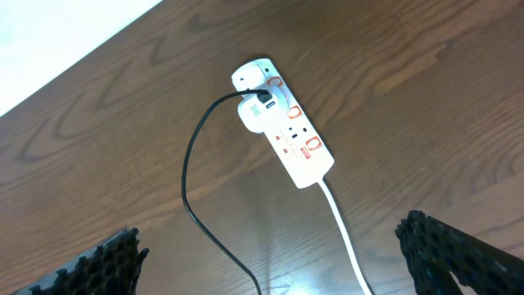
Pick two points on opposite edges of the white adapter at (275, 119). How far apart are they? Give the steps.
Physical size ≈ 20.8 cm
Edges: (241, 66), (316, 182)
Size in the image = √((316 − 241)² + (182 − 66)²) = 138 px
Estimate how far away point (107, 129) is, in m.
0.482
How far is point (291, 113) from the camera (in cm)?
39.5
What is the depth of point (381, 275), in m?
0.373
